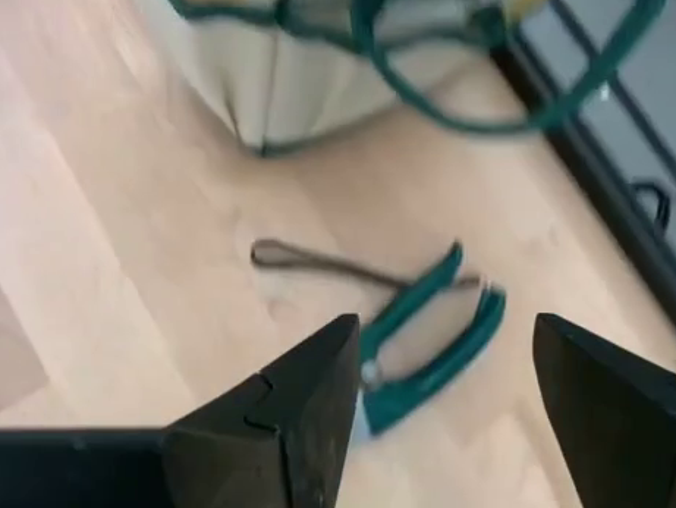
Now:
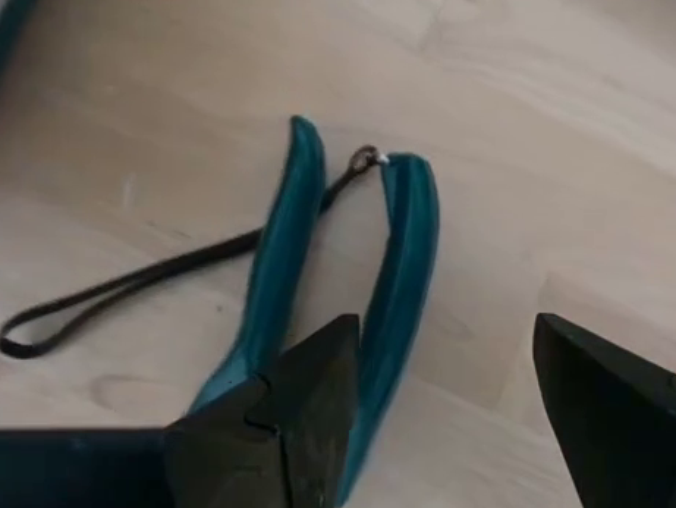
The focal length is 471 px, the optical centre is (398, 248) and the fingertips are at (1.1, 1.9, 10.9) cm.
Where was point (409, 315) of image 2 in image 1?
[454, 368]
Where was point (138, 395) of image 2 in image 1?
[293, 318]
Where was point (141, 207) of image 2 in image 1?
[353, 231]
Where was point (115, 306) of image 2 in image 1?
[309, 267]
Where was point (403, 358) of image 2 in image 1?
[434, 391]
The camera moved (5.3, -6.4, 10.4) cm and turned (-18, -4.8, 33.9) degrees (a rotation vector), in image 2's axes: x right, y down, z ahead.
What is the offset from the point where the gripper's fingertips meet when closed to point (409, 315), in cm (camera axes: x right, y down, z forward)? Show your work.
Match in image 1: (454, 368)
Lens distortion: small
Without the rotation = (454, 368) rotated by (18, 4.8, -33.9) degrees = (506, 164)
Parallax in y = 164 − 315 = -151 px
Pixels from centre = 164 − 248 = -84 px
Depth = (focal length × move down − pixels from centre × move ahead) / parallax = (471 × (-6.4) − (-84) × 10.4) / (-151) = (-3014.4 − (-873.6)) / (-151) = -2140.8 / (-151) = 14.2 cm
Right of the camera = (x − centre x) × depth / focal length = (409 − 398) × 14.2 / 471 = 0.3 cm
Down from the camera = (y − centre y) × depth / focal length = (315 − 248) × 14.2 / 471 = 2.0 cm
Offset = (right, down, depth) − fingertips = (0.3, 2.0, 14.2) − (1.1, 1.9, 10.9) = (-0.8, 0.1, 3.3) cm
If I closed now, would that point be between the fingertips? no
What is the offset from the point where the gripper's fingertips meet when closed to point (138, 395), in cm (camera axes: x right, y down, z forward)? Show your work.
Match in image 1: (293, 318)
Lens distortion: small
Without the rotation = (293, 318) rotated by (18, 4.8, -33.9) degrees = (346, 212)
Parallax in x = 346 − 138 = 208 px
Pixels from centre = 346 − 398 = -52 px
Depth = (focal length × move right − pixels from centre × move ahead) / parallax = (471 × 5.3 − (-52) × 10.4) / 208 = (2496.3 − (-540.8)) / 208 = 3037.1 / 208 = 14.6 cm
Right of the camera = (x − centre x) × depth / focal length = (138 − 398) × 14.6 / 471 = -8.1 cm
Down from the camera = (y − centre y) × depth / focal length = (395 − 248) × 14.6 / 471 = 4.6 cm
Offset = (right, down, depth) − fingertips = (-8.1, 4.6, 14.6) − (1.1, 1.9, 10.9) = (-9.2, 2.7, 3.7) cm
If I closed now, would that point be between the fingertips? no
